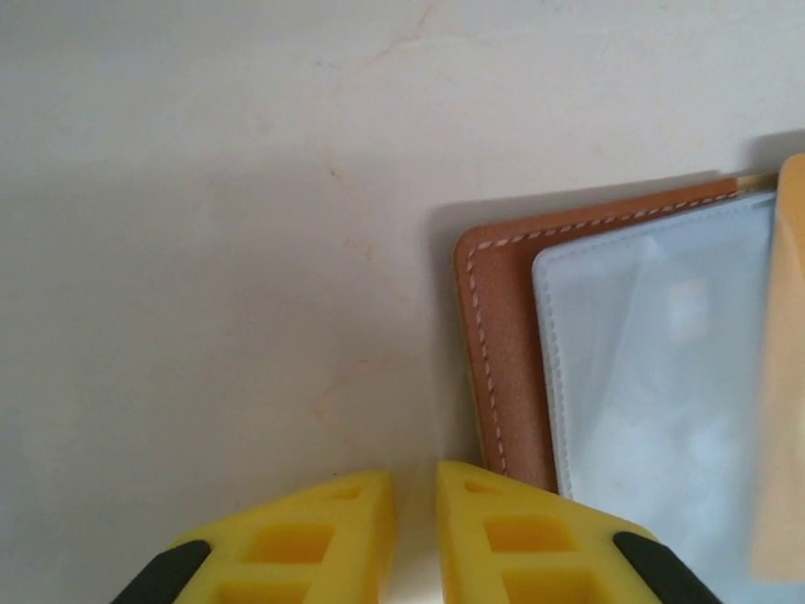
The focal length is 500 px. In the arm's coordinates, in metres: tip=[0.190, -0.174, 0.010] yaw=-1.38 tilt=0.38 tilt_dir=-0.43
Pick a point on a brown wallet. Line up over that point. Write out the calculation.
Brown wallet: pixel (493, 257)
Going straight down, the gripper lands at: (411, 485)
Offset right in the picture ≈ 0.013 m
Offset up in the picture ≈ 0.042 m
Picture right, in the arm's axes = (cos(yaw), sin(yaw)) = (cos(-1.38), sin(-1.38)) = (0.190, -0.982)
Picture up, in the arm's axes = (-sin(yaw), cos(yaw)) = (0.982, 0.190)
Move = offset right × picture right + offset up × picture up = 0.013 × (0.190, -0.982) + 0.042 × (0.982, 0.190) = (0.044, -0.005) m
Goal = tip + move = (0.190, -0.174) + (0.044, -0.005) = (0.234, -0.179) m
Distance to move = √(0.044² + (-0.005)²) = 0.044 m
Lined up to begin with (within 0.02 m)? 0.044 ≥ 0.02, so no
